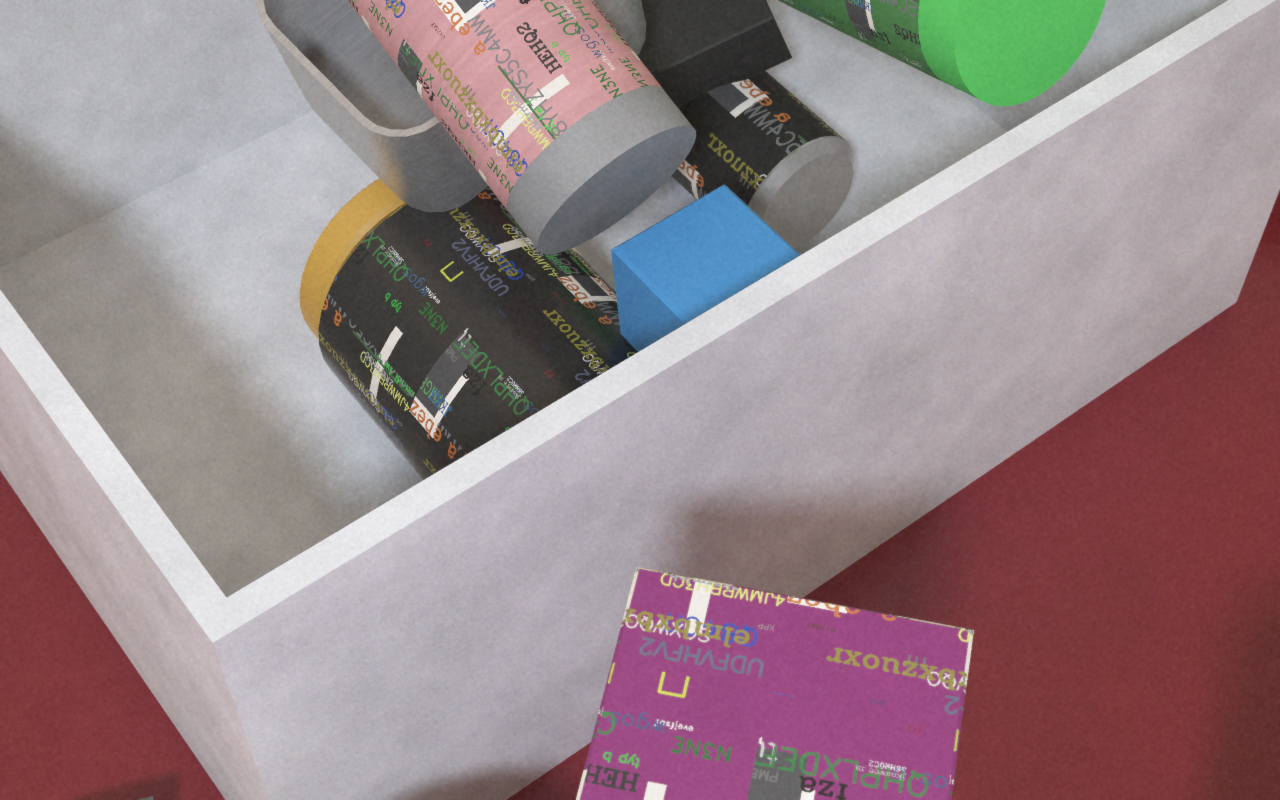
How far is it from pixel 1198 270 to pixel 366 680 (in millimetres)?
340

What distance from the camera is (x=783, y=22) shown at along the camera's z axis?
0.80 meters

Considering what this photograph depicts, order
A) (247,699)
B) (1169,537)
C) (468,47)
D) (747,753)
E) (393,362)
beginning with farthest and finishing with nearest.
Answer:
(1169,537) → (393,362) → (468,47) → (247,699) → (747,753)

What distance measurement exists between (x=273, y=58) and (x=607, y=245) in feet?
0.49

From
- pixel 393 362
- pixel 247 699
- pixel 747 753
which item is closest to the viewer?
pixel 747 753

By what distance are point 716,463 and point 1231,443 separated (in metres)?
0.23

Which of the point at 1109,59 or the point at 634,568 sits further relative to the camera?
the point at 1109,59

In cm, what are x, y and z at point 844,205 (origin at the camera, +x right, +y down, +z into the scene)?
(7.9, -7.5, 74.1)

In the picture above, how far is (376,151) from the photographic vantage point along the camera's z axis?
58.9cm

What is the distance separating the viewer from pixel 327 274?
2.069 ft

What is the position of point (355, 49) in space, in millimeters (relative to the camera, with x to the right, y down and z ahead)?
(-95, -116, 639)

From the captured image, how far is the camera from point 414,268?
60.9 centimetres

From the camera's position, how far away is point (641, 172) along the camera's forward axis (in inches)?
22.00

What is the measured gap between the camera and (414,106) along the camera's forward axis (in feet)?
2.06

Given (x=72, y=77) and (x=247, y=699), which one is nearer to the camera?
(x=247, y=699)

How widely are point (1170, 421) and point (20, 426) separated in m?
0.39

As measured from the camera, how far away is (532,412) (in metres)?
0.58

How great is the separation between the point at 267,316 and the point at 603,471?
252mm

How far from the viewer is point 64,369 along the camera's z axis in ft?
2.27

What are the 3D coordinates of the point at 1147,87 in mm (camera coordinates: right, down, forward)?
(145, -89, 548)

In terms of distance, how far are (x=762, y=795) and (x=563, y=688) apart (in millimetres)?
201

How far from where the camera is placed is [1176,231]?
0.63m
